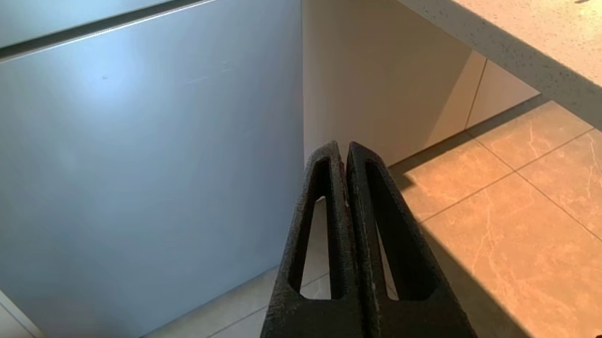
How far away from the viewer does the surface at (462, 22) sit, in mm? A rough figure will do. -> 540
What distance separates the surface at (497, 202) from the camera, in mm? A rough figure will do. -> 1413
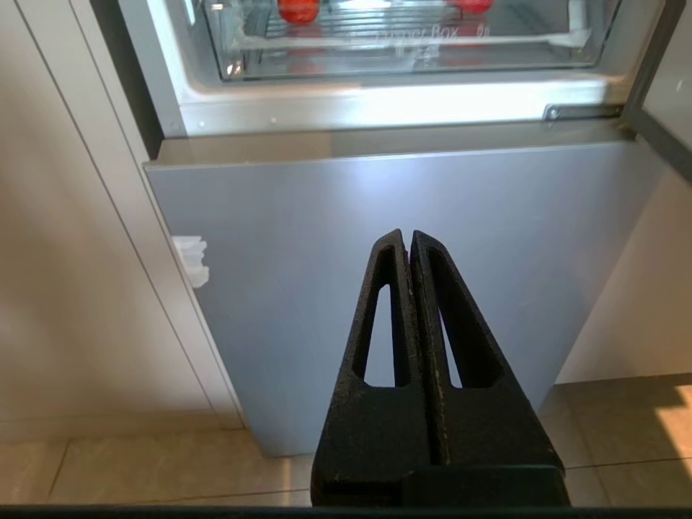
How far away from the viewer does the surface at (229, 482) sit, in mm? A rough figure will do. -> 1063
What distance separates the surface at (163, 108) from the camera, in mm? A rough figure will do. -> 550
